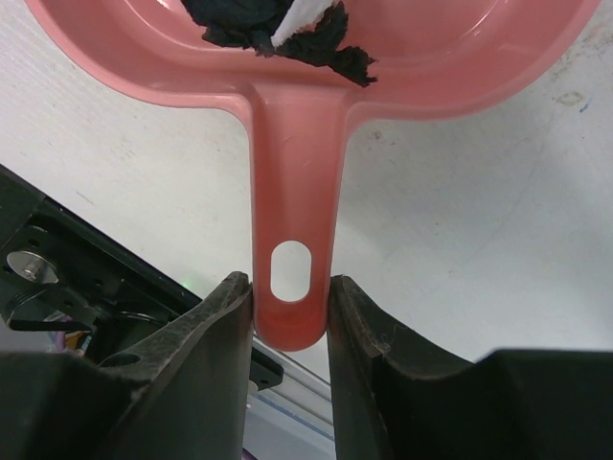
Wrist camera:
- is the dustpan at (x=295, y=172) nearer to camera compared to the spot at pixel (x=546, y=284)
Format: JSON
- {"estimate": true}
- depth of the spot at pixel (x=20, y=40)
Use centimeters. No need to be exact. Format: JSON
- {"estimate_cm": 15}
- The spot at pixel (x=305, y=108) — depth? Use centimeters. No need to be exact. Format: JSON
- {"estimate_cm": 11}
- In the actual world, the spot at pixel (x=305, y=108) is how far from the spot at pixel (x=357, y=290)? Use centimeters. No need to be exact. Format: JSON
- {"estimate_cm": 5}
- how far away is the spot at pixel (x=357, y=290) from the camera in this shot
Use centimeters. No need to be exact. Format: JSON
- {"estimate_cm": 12}
